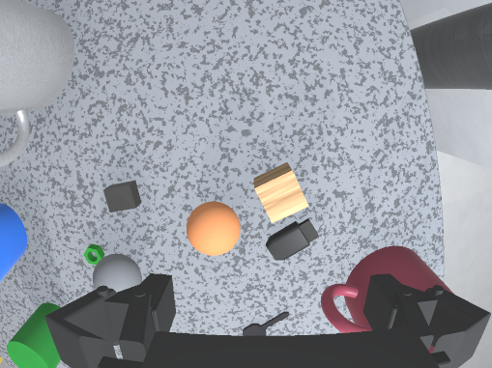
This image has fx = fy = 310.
[request] What's the z-distance of the ball located at column 213, row 228 from the camera?
[reply] Roughly 8.2 in.
[request] What's the z-distance of the block located at column 122, row 196 from the camera?
[reply] Roughly 9.0 in.
[request] What's the z-distance of the cube located at column 279, row 192 from the camera?
[reply] Roughly 8.3 in.
[request] What's the z-distance of the key from the camera?
[reply] Roughly 10.9 in.
[request] What's the z-distance of the ball located at column 116, row 272 from the camera?
[reply] Roughly 8.9 in.
[request] What's the z-distance of the plug from the camera?
[reply] Roughly 9.4 in.
[request] Tell me how far the end effector's fingertips are from pixel column 6, row 183.
[reply] Roughly 10.7 in.
